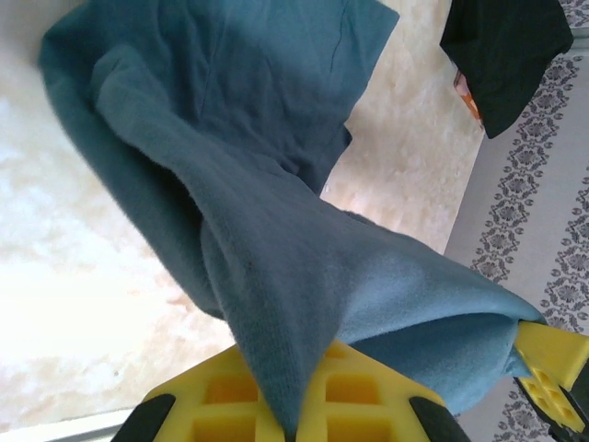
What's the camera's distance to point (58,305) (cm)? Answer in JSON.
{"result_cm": 21.1}
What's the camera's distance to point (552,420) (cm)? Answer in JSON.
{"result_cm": 23.0}
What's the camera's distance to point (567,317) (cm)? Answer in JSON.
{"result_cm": 62.8}
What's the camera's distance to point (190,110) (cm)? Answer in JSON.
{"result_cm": 23.2}
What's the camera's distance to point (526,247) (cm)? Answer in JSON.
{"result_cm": 68.6}
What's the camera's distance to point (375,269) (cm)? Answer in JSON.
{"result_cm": 13.0}
